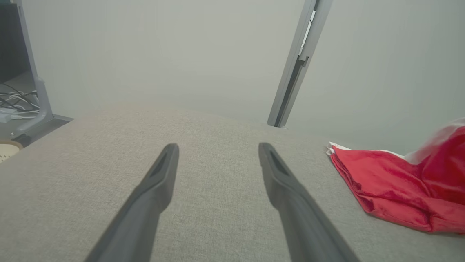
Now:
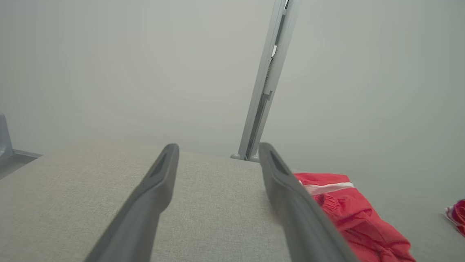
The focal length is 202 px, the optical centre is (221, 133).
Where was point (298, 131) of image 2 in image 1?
[333, 101]
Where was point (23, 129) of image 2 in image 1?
[61, 95]
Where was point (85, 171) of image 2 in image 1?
[129, 126]
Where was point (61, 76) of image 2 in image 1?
[95, 41]
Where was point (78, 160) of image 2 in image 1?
[121, 117]
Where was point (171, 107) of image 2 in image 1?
[201, 73]
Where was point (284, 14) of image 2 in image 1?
out of view
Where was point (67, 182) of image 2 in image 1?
[113, 134]
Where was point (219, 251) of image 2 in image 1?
[263, 200]
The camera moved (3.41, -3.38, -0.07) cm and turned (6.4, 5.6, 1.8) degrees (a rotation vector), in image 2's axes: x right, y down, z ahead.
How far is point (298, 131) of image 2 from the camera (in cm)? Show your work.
Same point in image 1: (333, 101)
Lens distortion: small
With the camera's turn undone = (333, 101) rotated by (-6.4, -5.6, -1.8) degrees = (307, 122)
Disparity in x = 307 - 298 = 9 px, too small to triangulate
Depth: about 76.4 cm
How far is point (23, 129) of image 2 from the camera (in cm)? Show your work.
Same point in image 1: (61, 95)
Lens distortion: too large to triangulate
Depth: about 77.7 cm
